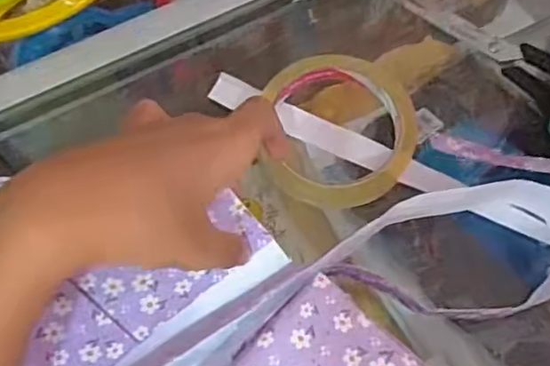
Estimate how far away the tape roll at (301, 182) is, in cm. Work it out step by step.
Edges: (261, 159), (413, 159)
Actual span: about 8.9 cm
Apparent span = 413 - 261 = 152 px
Focal length: about 610 px
Depth = focal length * actual span / apparent span = 610 * 8.9 / 152 = 35.7 cm
